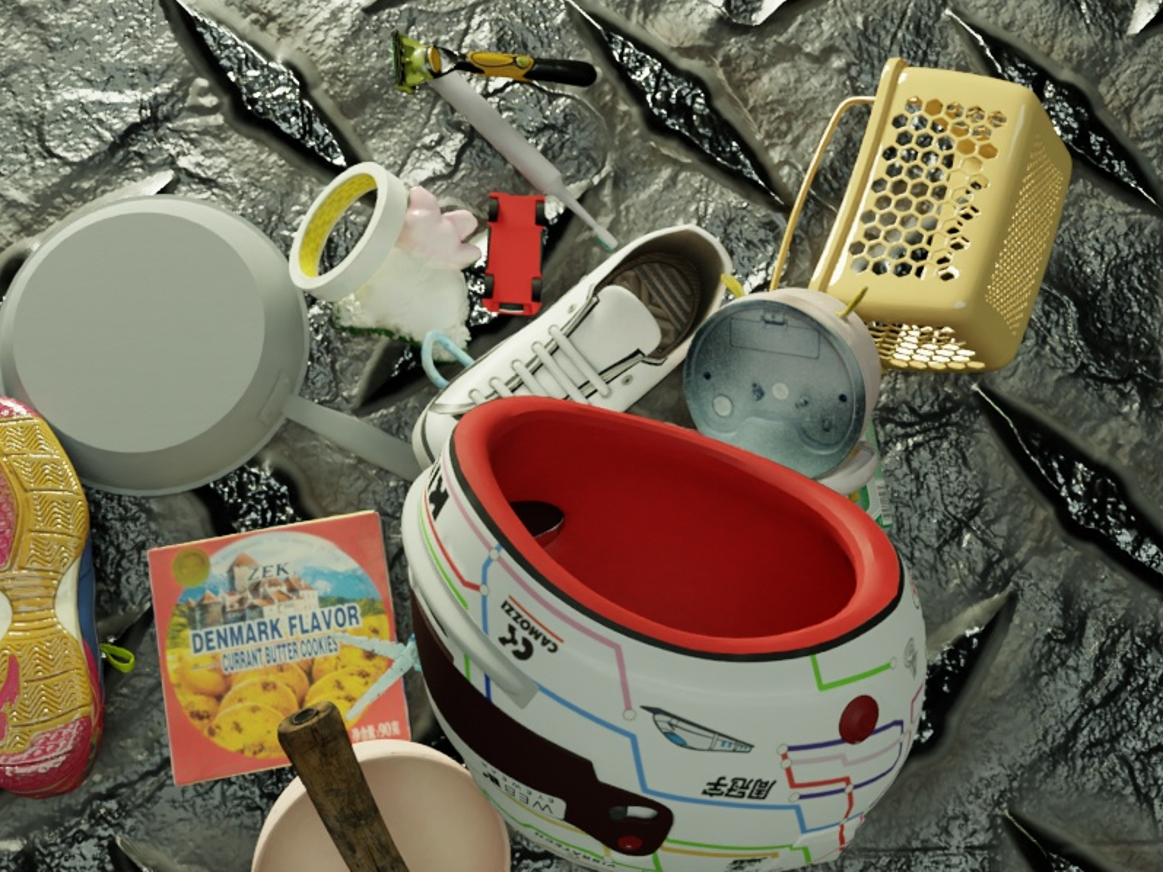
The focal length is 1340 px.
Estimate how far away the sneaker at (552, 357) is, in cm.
83.3
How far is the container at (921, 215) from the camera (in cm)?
89.0
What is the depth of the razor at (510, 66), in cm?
91.5
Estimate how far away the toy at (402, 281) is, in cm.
88.0
